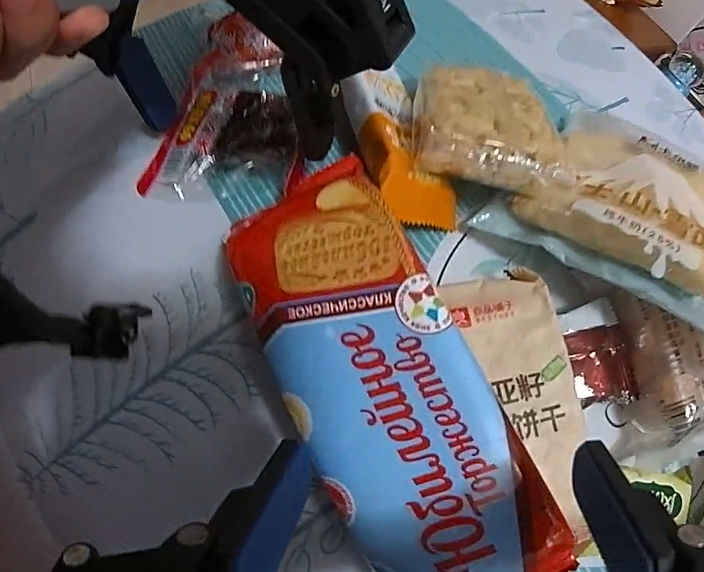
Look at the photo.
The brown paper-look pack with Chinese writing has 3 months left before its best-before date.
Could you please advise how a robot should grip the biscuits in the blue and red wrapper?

Gently, to avoid crushing them

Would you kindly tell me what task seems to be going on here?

Picking up or sorting packaged snacks

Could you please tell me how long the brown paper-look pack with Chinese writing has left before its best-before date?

3 months

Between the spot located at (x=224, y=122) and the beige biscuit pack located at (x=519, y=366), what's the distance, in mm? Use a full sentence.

Taking depth into account, the spot located at (x=224, y=122) and the beige biscuit pack located at (x=519, y=366) are 172 mm apart.

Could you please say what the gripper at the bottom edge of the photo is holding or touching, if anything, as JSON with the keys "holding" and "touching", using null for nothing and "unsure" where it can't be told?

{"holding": null, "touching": "unsure"}

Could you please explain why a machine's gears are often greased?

Grease reduces friction and wear between the gear teeth as they turn.

